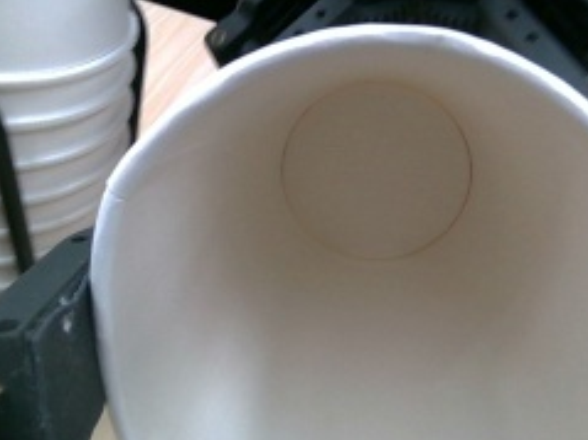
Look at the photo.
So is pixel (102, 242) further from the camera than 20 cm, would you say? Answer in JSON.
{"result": false}
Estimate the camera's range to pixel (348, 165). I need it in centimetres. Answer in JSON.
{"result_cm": 13.9}
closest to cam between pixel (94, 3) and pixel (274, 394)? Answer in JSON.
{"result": "pixel (274, 394)"}
